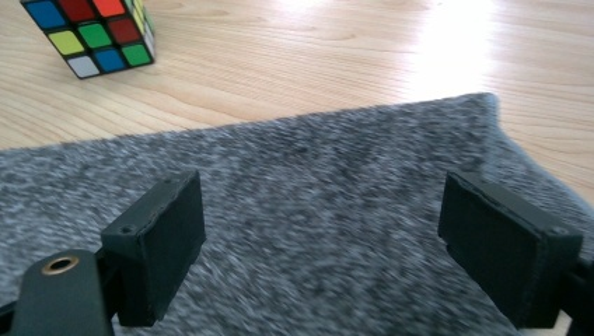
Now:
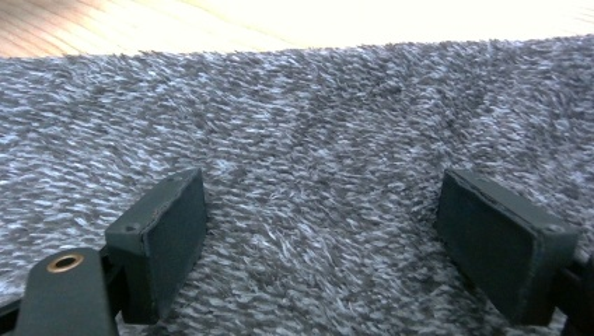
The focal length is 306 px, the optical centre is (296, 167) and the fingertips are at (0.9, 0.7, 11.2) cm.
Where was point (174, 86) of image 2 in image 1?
[141, 159]
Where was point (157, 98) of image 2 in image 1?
[128, 169]
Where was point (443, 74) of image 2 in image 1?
[338, 136]
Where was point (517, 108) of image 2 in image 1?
[395, 156]
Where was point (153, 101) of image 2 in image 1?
[125, 172]
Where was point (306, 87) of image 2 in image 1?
[236, 153]
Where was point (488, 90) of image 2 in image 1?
[374, 143]
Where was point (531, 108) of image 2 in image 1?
[404, 155]
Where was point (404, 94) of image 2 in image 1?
[309, 152]
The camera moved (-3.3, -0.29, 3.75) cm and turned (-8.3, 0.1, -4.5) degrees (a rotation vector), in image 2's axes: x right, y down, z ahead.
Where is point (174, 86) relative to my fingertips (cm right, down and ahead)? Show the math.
Same point in image 1: (141, 159)
Lens distortion: small
Without the rotation = (141, 159) rotated by (8.3, -0.1, 4.5) degrees = (141, 102)
Parallax in x = 141 - 174 = -33 px
Pixels from centre = 141 - 296 = -155 px
Depth = (focal length · move right - pixels from centre · move ahead) / parallax = (306 · (-3.3) - (-155) · 3.75) / (-33) = (-1009.8 - (-581.25)) / (-33) = -428.55 / (-33) = 13.0 cm
Right of the camera = (x - centre x) · depth / focal length = (174 - 296) · 13.0 / 306 = -5.2 cm
Down from the camera = (y - centre y) · depth / focal length = (86 - 167) · 13.0 / 306 = -3.4 cm
Offset = (right, down, depth) - fingertips = (-5.2, -3.4, 13.0) - (0.9, 0.7, 11.2) = (-6.1, -4.1, 1.8) cm
Between the fingers? no
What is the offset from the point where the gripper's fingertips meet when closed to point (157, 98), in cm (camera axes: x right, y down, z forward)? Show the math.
Same point in image 1: (128, 169)
Lens distortion: small
Without the rotation = (128, 169) rotated by (8.3, -0.1, 4.5) degrees = (127, 111)
Parallax in x = 127 - 157 = -30 px
Pixels from centre = 127 - 296 = -169 px
Depth = (focal length · move right - pixels from centre · move ahead) / parallax = (306 · (-3.3) - (-169) · 3.75) / (-30) = (-1009.8 - (-633.75)) / (-30) = -376.05 / (-30) = 12.5 cm
Right of the camera = (x - centre x) · depth / focal length = (157 - 296) · 12.5 / 306 = -5.7 cm
Down from the camera = (y - centre y) · depth / focal length = (98 - 167) · 12.5 / 306 = -2.8 cm
Offset = (right, down, depth) - fingertips = (-5.7, -2.8, 12.5) - (0.9, 0.7, 11.2) = (-6.6, -3.5, 1.3) cm
Between the fingers? no
